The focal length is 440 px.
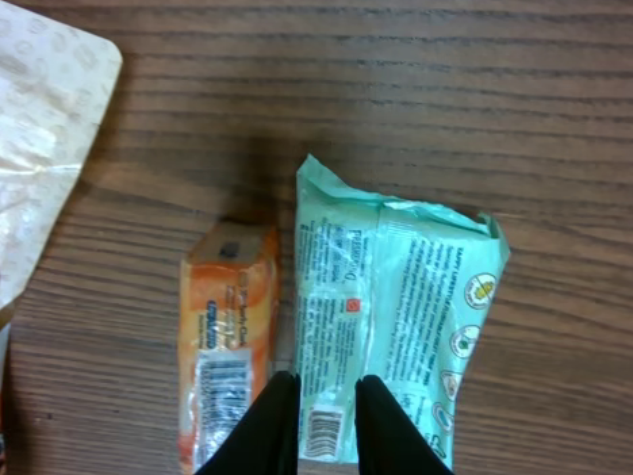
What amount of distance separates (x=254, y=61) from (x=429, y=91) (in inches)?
2.57

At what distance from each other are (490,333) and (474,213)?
0.053m

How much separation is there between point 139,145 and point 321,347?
0.333 ft

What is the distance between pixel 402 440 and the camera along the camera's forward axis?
0.210 ft

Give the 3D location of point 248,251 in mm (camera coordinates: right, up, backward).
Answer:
(-20, -4, -133)

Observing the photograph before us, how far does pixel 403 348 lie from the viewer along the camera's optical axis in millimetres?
162

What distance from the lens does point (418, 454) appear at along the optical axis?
0.060 m

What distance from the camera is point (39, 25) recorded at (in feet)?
0.475

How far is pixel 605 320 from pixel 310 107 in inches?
6.01

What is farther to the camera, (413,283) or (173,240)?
(173,240)

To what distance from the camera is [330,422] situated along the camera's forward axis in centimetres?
17.3

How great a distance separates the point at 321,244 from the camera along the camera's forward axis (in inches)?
5.91

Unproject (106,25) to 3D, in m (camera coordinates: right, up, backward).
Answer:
(-0.075, 0.076, -0.158)

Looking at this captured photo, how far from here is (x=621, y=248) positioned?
6.90 inches

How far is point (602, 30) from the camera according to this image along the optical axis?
156 mm

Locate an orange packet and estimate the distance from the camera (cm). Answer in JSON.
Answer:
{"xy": [229, 347], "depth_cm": 12.8}

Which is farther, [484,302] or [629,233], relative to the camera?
[629,233]

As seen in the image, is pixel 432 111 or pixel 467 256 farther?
pixel 432 111
